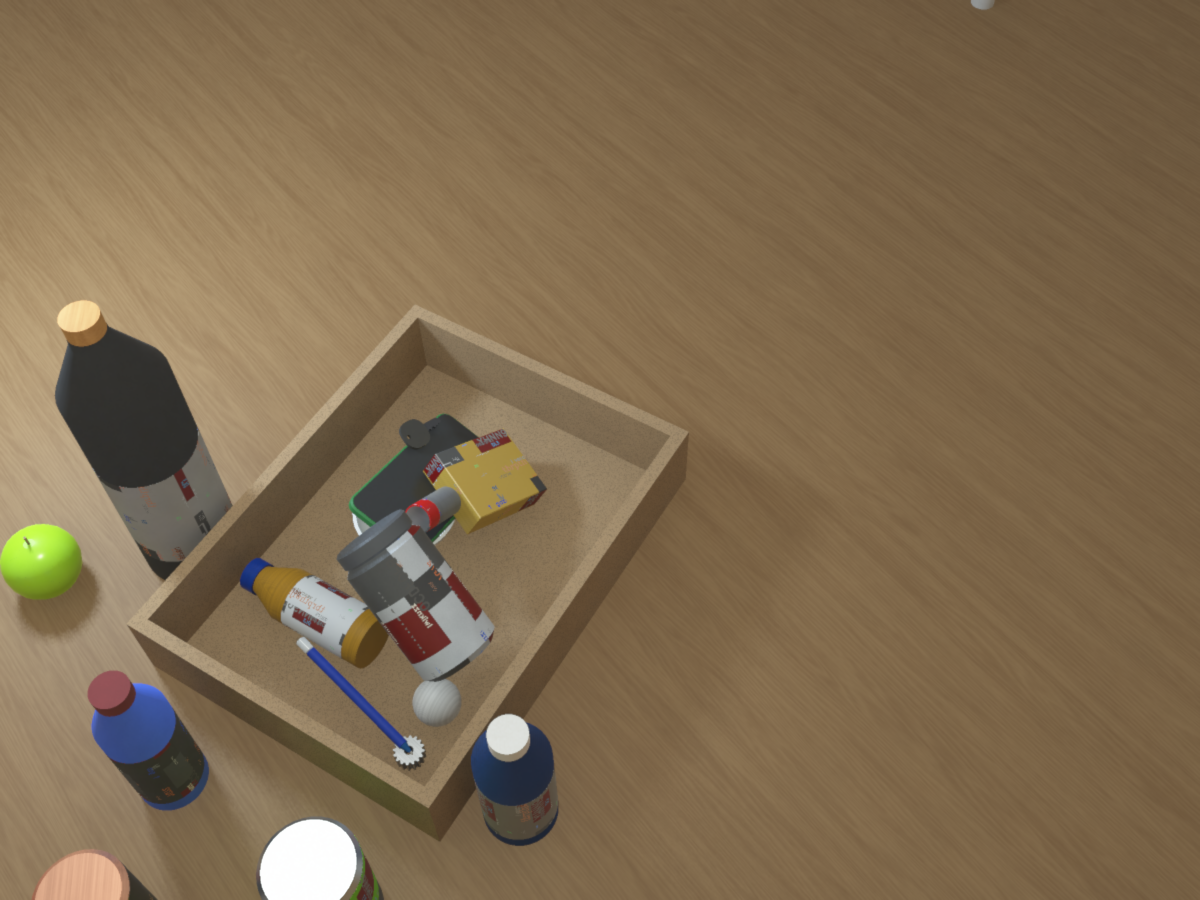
* **camera-to-box @ x=486, y=479 distance (cm):** 115.5
* **the pen @ x=354, y=695 to the box @ x=486, y=479 straight line (cm):** 22.0
* **lens-to-ball @ x=437, y=702 distance (cm):** 105.1
* **distance the bottle @ x=138, y=437 to the surface at x=129, y=403 (cm):** 3.2
* **depth to the bottle @ x=138, y=437 (cm):** 99.3
* **the pen @ x=354, y=695 depth estimate (cm):** 106.4
* **nearer to lens (the surface at x=663, y=289 / the surface at x=129, y=403):** surface at x=129, y=403
* **distance camera to the surface at x=79, y=373 (cm):** 95.6
